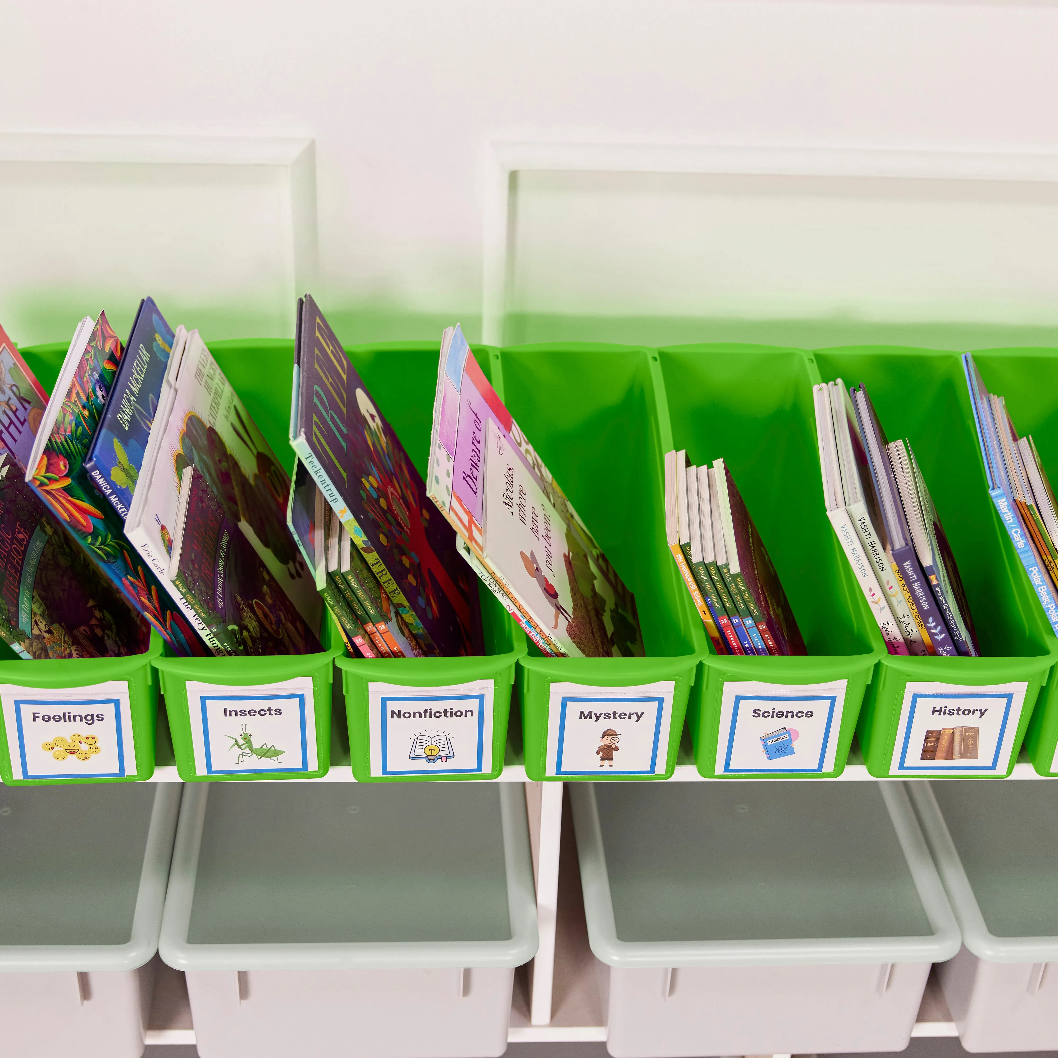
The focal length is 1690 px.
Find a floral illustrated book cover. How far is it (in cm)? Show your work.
Location: (80, 490)
Edge pixels: (80, 325), (178, 652)
Apparent size = sqrt((178 - 80)^2 + (652 - 325)^2) = 341 px
Actual size ≈ 23.6 cm
Depth = focal length * actual size / apparent size = 1690 * 23.6 / 341 = 117.0 cm
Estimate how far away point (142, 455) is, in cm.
118.9
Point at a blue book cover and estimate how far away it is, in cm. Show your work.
Location: (129, 409)
Edge pixels: (110, 503), (153, 299)
Apparent size = sqrt((153 - 110)^2 + (503 - 299)^2) = 208 px
Actual size ≈ 14.7 cm
Depth = focal length * actual size / apparent size = 1690 * 14.7 / 208 = 119.4 cm
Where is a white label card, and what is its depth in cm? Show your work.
Location: (957, 729)
Edge pixels: (894, 745), (1020, 713)
Apparent size = sqrt((1020 - 894)^2 + (745 - 713)^2) = 130 px
Actual size ≈ 9.5 cm
Depth = focal length * actual size / apparent size = 1690 * 9.5 / 130 = 123.5 cm
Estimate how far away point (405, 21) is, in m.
1.32
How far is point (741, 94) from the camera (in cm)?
136.3
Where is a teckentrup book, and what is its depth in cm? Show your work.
Location: (379, 494)
Edge pixels: (300, 300), (461, 653)
Apparent size = sqrt((461 - 300)^2 + (653 - 300)^2) = 388 px
Actual size ≈ 29.1 cm
Depth = focal length * actual size / apparent size = 1690 * 29.1 / 388 = 126.8 cm
